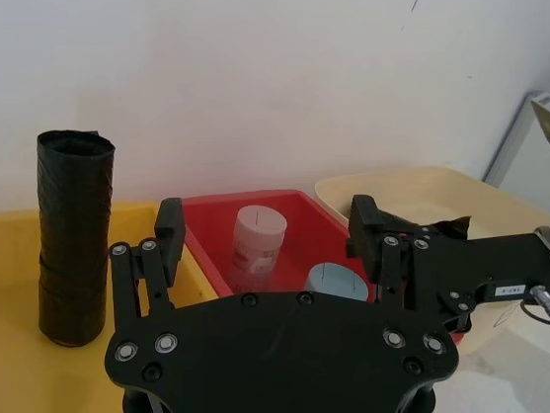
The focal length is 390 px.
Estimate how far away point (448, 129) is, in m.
0.741
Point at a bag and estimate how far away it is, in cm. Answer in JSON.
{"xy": [74, 236], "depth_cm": 26.0}
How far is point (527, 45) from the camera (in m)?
0.744
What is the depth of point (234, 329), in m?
0.109
